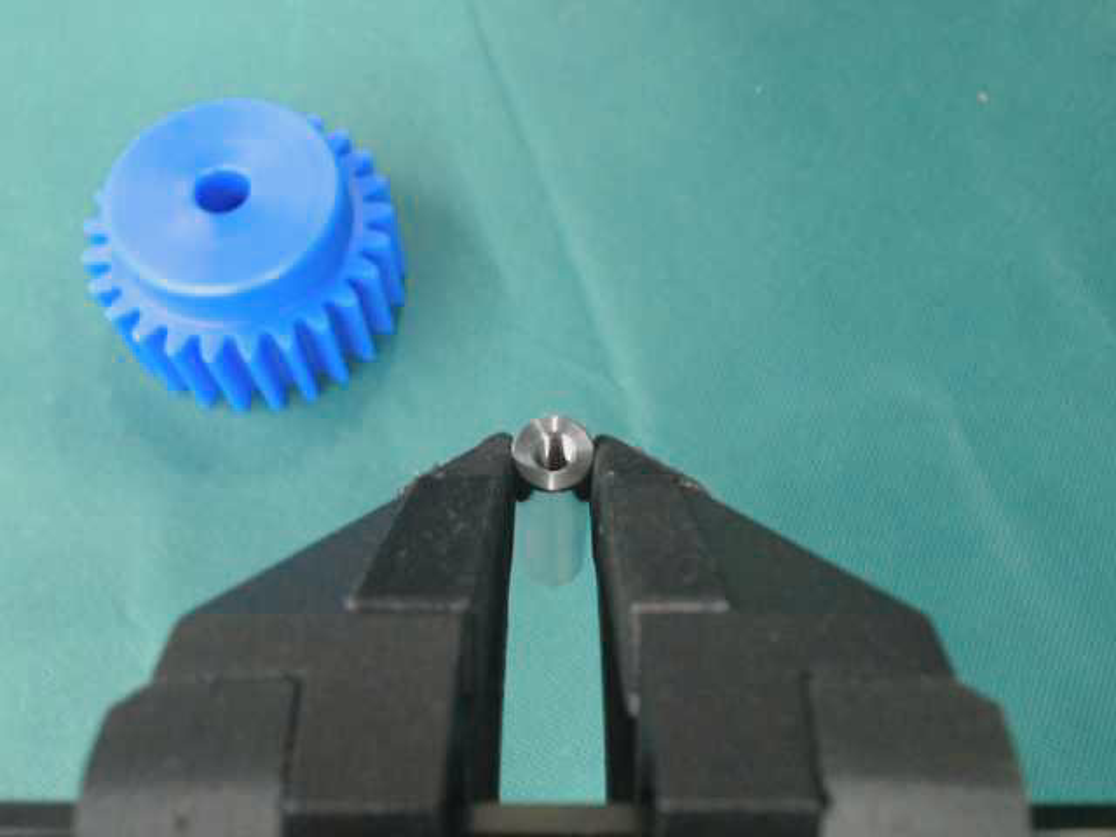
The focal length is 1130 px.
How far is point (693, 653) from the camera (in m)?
0.090
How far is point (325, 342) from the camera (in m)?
0.284
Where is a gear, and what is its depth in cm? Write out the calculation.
Pixel: (241, 260)
Endpoints: (159, 124), (342, 381)
Apparent size = sqrt((342 - 159)^2 + (381 - 124)^2) = 315 px
True size ≈ 8.0 cm
Depth = focal length * true size / apparent size = 1130 * 8.0 / 315 = 28.7 cm
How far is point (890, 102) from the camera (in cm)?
34.3
